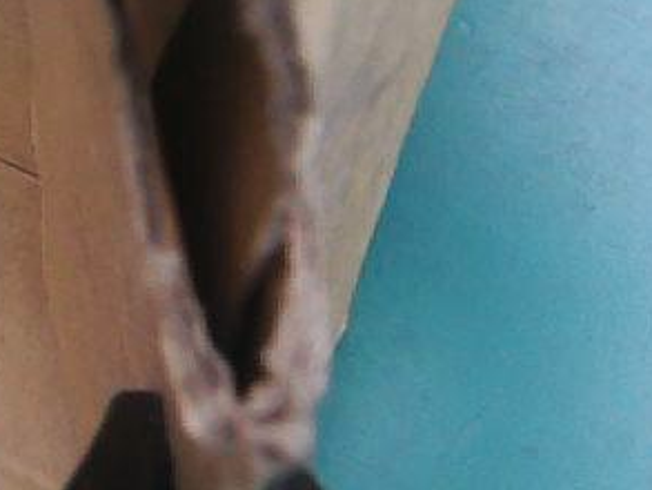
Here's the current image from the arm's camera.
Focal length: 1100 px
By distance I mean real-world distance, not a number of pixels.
A straight line from the point at (601,199) to the point at (488,275) would be 1.2 inches long.
A straight line from the point at (492,152) to the point at (635,355) would be 2.2 inches long.
A straight line from the point at (441,435) to the point at (359,272) would be 1.7 inches long.
The distance from the camera to the point at (359,272) is 10.4 inches.
Measured from the camera, the point at (441,435) is 10.5 inches away.
In camera coordinates, the point at (492,152) has a depth of 10.2 inches.
